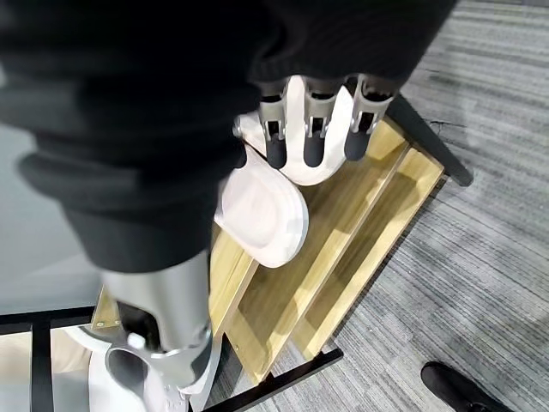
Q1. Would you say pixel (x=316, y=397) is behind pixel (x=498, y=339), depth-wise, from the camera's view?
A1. yes

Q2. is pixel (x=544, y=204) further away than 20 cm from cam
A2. yes

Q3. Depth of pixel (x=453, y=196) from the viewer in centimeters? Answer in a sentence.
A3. In camera coordinates, pixel (x=453, y=196) has a depth of 58.2 cm.

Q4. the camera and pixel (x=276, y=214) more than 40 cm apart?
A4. no

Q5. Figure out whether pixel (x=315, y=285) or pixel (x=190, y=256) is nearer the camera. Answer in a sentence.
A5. In the depth comparison of pixel (x=190, y=256) and pixel (x=315, y=285), the closer one is pixel (x=190, y=256).

